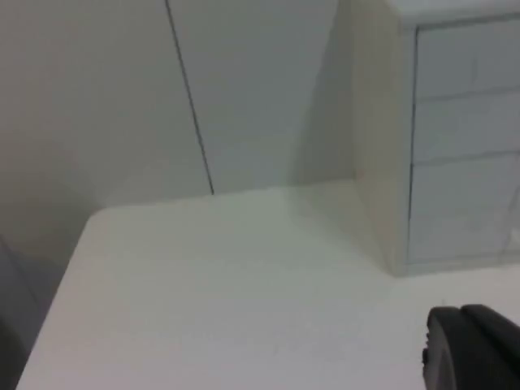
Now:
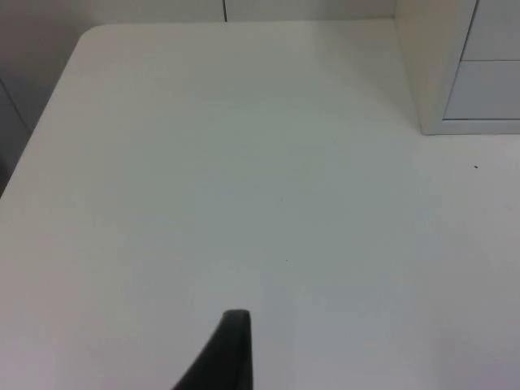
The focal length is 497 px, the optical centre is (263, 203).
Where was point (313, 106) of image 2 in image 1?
[295, 260]
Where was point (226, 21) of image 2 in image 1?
[213, 194]
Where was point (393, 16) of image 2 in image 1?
[354, 174]
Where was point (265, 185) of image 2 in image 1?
[259, 341]
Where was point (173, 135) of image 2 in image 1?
[174, 302]
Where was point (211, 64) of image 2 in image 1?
[203, 233]
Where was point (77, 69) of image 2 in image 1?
[86, 251]
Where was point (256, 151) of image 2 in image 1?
[249, 309]
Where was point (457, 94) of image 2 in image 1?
[413, 242]
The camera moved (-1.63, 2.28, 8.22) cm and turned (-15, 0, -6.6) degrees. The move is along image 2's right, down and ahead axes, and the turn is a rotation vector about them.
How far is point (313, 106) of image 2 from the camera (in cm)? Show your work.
Match in image 1: (295, 260)
Lens distortion: small
Without the rotation = (295, 260) rotated by (15, 0, 6.6) degrees = (296, 133)
Shift in y = 133 − 106 = 27 px
Pixels from centre = 133 − 203 = -70 px
Depth = (focal length × move down − pixels from centre × move ahead) / shift = (497 × 2.28 − (-70) × 8.22) / 27 = (1133.16 − (-575.4)) / 27 = 1708.56 / 27 = 63.3 cm
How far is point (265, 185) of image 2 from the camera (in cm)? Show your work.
Match in image 1: (259, 341)
Lens distortion: small
Without the rotation = (259, 341) rotated by (15, 0, 6.6) degrees = (251, 206)
Shift in y = 206 − 185 = 21 px
Pixels from centre = 206 − 203 = 3 px
Depth = (focal length × move down − pixels from centre × move ahead) / shift = (497 × 2.28 − 3 × 8.22) / 21 = (1133.16 − 24.66) / 21 = 1108.5 / 21 = 52.8 cm
